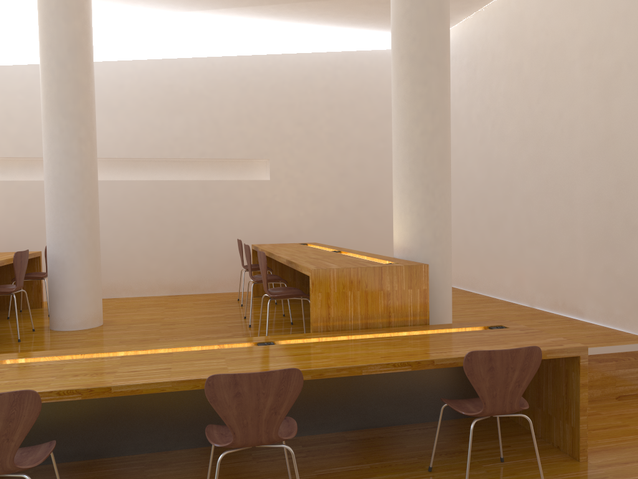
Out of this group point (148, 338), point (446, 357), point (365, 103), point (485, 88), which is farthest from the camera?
point (365, 103)

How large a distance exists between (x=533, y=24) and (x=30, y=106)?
5401 mm

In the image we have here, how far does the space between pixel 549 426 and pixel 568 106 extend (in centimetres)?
291

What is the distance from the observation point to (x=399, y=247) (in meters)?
4.04

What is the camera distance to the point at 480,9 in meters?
6.15

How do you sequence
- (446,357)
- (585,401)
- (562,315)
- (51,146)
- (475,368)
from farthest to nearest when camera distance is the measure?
(562,315) → (51,146) → (585,401) → (446,357) → (475,368)

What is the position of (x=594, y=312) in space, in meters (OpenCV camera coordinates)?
(2.27, 0.60, 4.55)

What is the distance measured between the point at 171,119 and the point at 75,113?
2041 mm

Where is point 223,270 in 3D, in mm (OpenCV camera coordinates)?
(-1169, 387, 6795)

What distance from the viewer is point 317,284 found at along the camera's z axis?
3.31 meters

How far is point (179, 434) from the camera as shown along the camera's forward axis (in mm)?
3103

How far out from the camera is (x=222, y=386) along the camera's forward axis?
214cm

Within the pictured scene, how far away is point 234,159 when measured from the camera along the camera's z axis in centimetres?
684

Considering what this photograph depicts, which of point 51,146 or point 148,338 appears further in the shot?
point 51,146

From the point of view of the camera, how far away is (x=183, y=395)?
310 centimetres

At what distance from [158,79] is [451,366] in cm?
525

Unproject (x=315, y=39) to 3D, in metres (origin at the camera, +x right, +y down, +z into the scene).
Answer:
(-0.04, -2.56, 7.07)

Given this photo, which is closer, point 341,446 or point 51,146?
point 341,446

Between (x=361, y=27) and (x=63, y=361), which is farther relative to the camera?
(x=361, y=27)

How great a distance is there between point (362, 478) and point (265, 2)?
493cm

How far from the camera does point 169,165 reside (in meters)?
6.81

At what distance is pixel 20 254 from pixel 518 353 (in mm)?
3741

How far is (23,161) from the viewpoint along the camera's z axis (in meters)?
6.43
